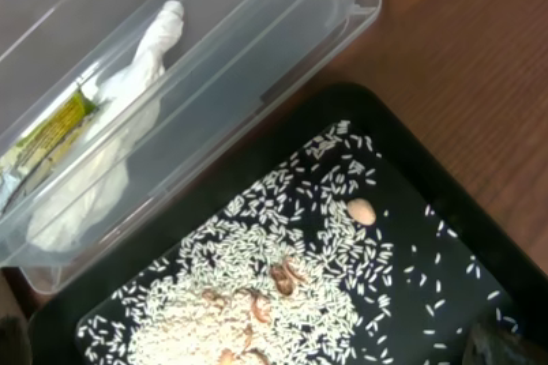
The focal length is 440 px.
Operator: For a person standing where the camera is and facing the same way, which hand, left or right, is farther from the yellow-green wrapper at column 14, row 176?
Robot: Right
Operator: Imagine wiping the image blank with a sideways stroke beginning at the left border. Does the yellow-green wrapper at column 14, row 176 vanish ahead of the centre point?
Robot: Yes
